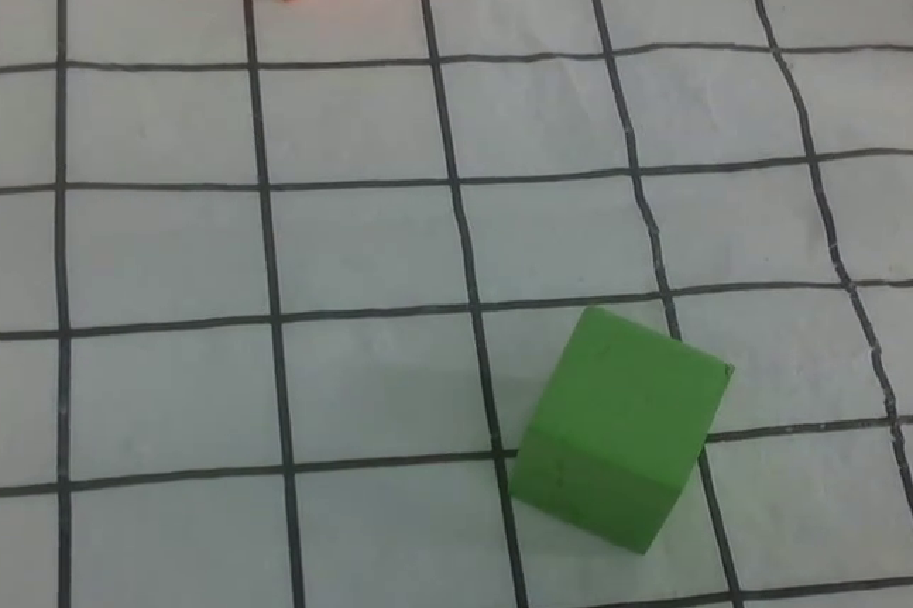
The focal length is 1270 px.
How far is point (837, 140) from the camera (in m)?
0.351
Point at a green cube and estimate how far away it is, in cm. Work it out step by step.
Pixel: (623, 423)
Opposite edges: (574, 527), (660, 333)
Apparent size = sqrt((660 - 574)^2 + (527 - 333)^2) = 212 px
Physical size: about 4.7 cm
Depth = focal length * physical size / apparent size = 1270 * 4.7 / 212 = 28.2 cm
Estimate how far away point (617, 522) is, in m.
0.280
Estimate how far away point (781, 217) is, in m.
0.337
